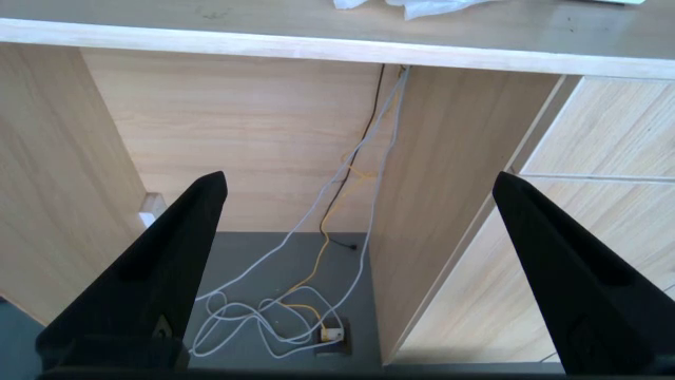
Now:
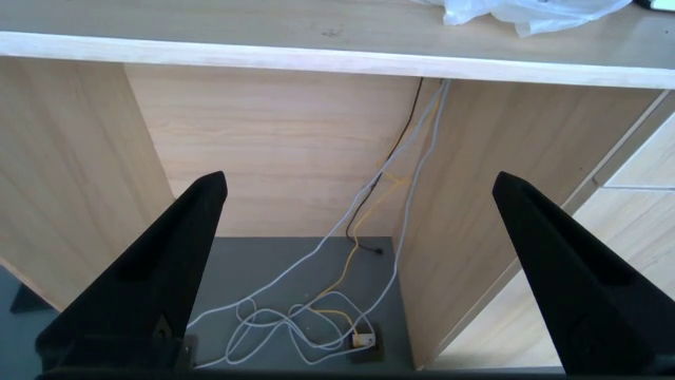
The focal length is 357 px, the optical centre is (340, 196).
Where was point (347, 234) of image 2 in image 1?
[321, 230]
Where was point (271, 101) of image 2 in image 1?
[234, 94]
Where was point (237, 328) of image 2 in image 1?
[206, 321]
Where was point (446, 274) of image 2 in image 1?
[405, 269]
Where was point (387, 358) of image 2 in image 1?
[355, 352]
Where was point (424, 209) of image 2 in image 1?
[390, 204]
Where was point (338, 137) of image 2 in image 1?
[303, 131]
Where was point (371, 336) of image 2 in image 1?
[340, 330]
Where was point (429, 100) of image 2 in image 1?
[391, 90]
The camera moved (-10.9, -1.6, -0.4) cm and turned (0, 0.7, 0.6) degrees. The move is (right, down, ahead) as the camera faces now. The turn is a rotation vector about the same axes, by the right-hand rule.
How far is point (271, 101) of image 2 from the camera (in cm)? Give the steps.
In image 1: (234, 94)
Lens distortion: small
Without the rotation = (234, 94) rotated by (0, -0.7, -0.6) degrees = (228, 95)
Disparity in x = 228 - 271 = -43 px
Pixels from centre = 228 - 340 = -112 px
Depth = (focal length × move right - pixels from centre × move ahead) / disparity = (357 × (-10.9) - (-112) × (-0.4)) / (-43) = (-3891.3 - 44.8) / (-43) = -3936.1 / (-43) = 91.5 cm
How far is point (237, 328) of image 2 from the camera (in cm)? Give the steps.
In image 1: (206, 321)
Lens distortion: small
Without the rotation = (206, 321) rotated by (0, -0.7, -0.6) degrees = (202, 323)
Disparity in x = 202 - 237 = -35 px
Pixels from centre = 202 - 340 = -138 px
Depth = (focal length × move right - pixels from centre × move ahead) / disparity = (357 × (-10.9) - (-138) × (-0.4)) / (-35) = (-3891.3 - 55.2) / (-35) = -3946.5 / (-35) = 112.8 cm
